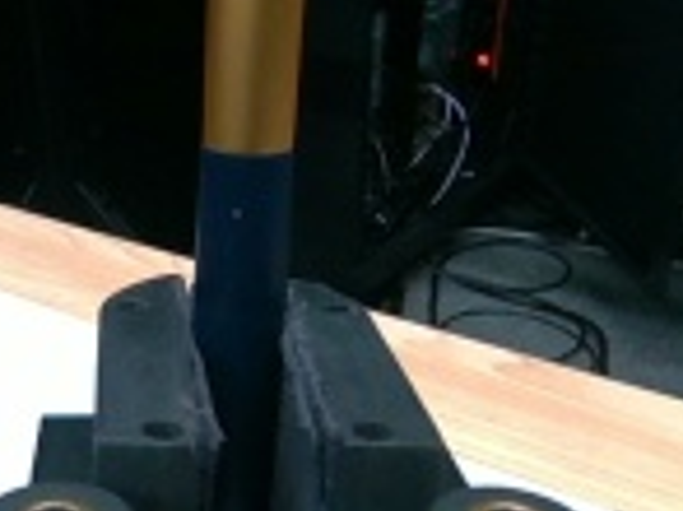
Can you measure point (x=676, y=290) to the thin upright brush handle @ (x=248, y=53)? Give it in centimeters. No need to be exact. 188
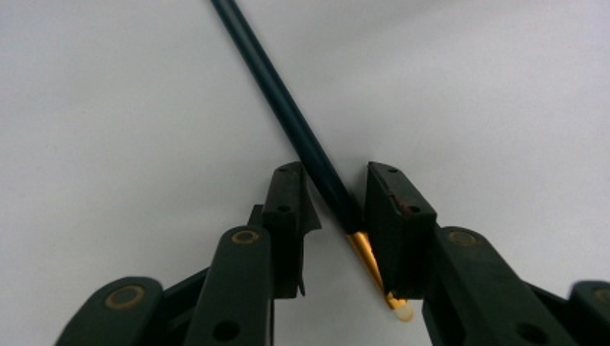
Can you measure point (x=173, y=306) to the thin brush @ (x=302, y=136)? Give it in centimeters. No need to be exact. 6
